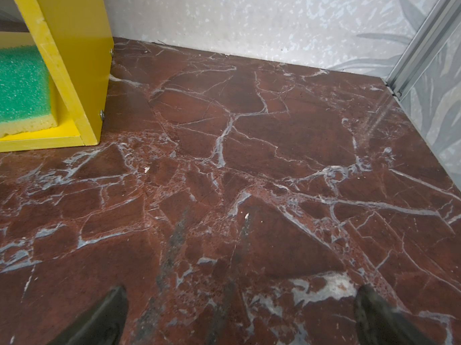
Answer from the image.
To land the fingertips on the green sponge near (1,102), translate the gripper 201 mm to the left, 46 mm up and 138 mm forward.
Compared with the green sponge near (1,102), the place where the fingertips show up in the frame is lower.
